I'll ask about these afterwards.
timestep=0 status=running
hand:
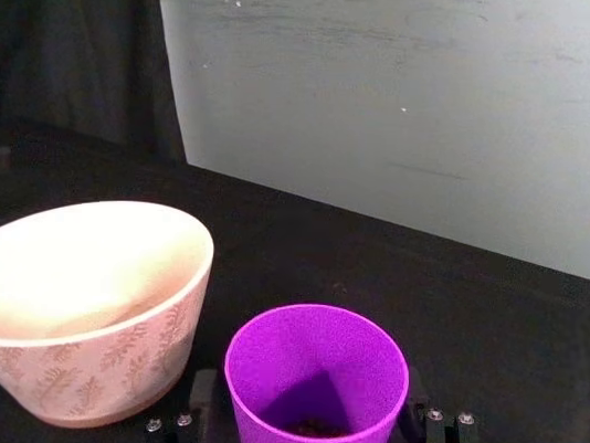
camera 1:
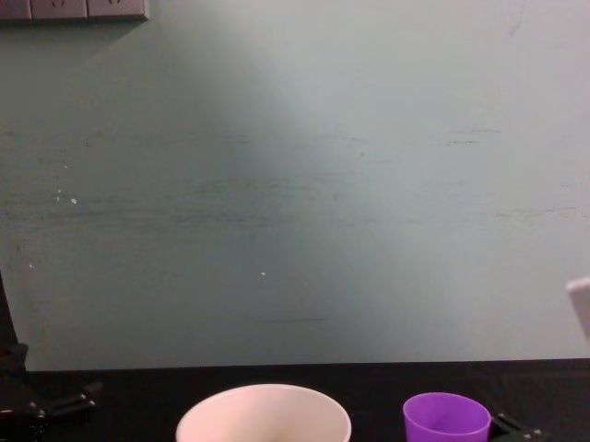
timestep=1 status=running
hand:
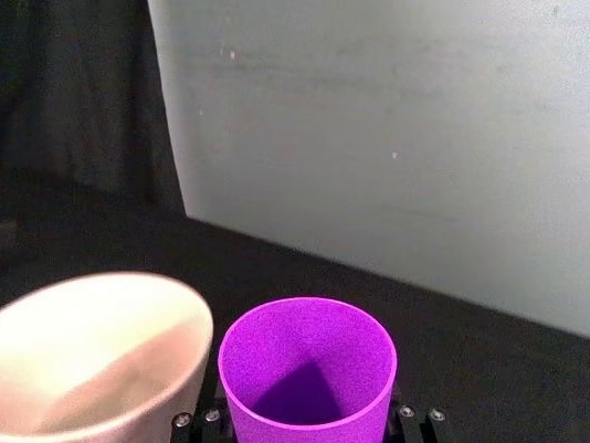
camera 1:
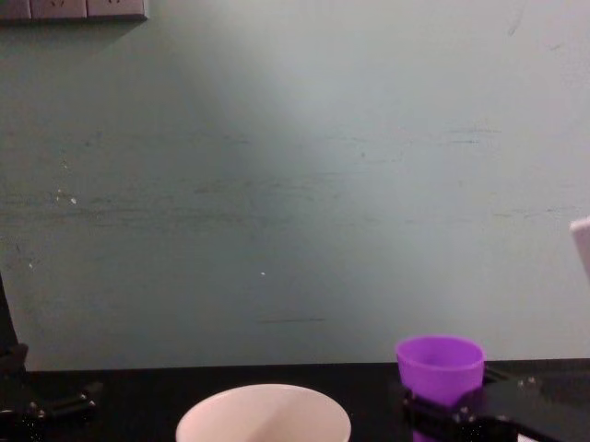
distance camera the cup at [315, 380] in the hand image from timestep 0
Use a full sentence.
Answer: The cup at [315, 380] in the hand image from timestep 0 is at a depth of 0.165 m.
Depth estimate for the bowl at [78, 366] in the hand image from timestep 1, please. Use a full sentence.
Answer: The depth of the bowl at [78, 366] in the hand image from timestep 1 is 0.281 m.
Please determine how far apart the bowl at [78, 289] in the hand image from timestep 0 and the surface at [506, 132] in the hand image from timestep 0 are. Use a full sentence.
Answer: The actual distance between the bowl at [78, 289] in the hand image from timestep 0 and the surface at [506, 132] in the hand image from timestep 0 is close to 0.581 m.
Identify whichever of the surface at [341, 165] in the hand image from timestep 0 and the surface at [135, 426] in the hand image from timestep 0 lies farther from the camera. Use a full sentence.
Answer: Of the surface at [341, 165] in the hand image from timestep 0 and the surface at [135, 426] in the hand image from timestep 0, the one sitting further away is the surface at [341, 165] in the hand image from timestep 0.
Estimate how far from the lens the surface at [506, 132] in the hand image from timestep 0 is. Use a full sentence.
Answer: The surface at [506, 132] in the hand image from timestep 0 has a depth from the camera of 0.620 m.
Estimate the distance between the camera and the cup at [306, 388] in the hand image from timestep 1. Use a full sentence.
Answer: The photo places the cup at [306, 388] in the hand image from timestep 1 at a depth of 0.163 m.
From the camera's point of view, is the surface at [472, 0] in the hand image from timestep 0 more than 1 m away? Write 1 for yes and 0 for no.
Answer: 0
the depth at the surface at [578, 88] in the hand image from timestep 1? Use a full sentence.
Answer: The distance between the lens and the surface at [578, 88] in the hand image from timestep 1 is 0.555 m.
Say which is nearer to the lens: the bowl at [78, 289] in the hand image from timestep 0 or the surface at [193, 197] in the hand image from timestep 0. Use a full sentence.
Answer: Weighing the bowl at [78, 289] in the hand image from timestep 0 against the surface at [193, 197] in the hand image from timestep 0 for camera distance, the nearer is the bowl at [78, 289] in the hand image from timestep 0.
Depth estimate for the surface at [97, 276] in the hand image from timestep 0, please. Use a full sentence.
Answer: The depth at the surface at [97, 276] in the hand image from timestep 0 is 0.278 m.
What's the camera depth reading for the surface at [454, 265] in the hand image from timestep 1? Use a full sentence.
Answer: The z-distance from the camera to the surface at [454, 265] in the hand image from timestep 1 is 0.720 m.
